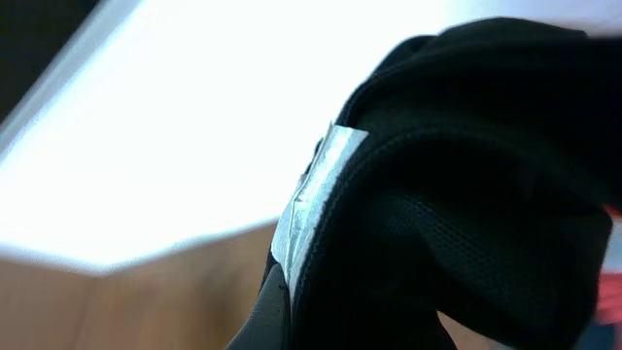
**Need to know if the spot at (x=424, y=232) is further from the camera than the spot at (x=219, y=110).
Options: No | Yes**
No

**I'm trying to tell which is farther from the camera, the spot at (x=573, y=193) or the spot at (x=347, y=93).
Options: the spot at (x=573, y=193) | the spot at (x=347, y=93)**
the spot at (x=347, y=93)

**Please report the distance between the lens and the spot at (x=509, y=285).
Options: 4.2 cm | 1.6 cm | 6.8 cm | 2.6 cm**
6.8 cm

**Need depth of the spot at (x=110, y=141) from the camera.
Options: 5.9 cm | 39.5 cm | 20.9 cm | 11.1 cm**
39.5 cm

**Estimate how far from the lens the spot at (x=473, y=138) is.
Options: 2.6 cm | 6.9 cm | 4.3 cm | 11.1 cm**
6.9 cm

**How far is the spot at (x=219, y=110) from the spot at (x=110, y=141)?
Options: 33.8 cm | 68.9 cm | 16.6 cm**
16.6 cm

